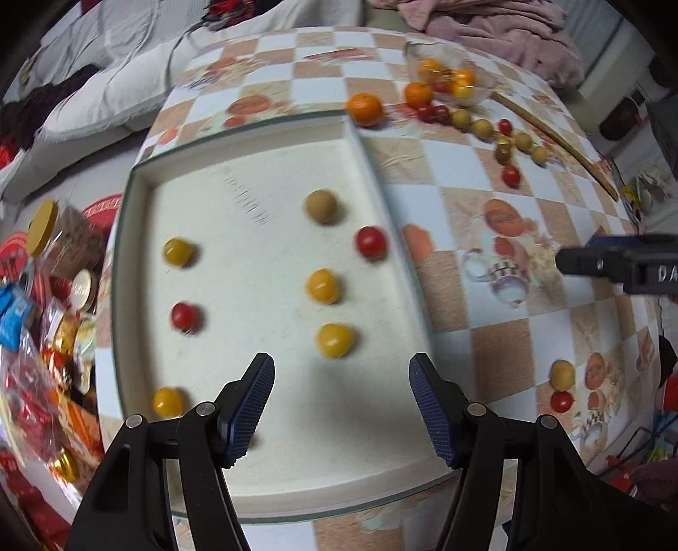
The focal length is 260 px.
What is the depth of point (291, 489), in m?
0.140
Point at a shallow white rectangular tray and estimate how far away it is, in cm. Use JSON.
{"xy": [296, 488], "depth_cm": 14.1}
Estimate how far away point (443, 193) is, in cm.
21.1
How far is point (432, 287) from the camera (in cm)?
18.8
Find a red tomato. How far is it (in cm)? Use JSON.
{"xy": [370, 242], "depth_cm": 16.9}
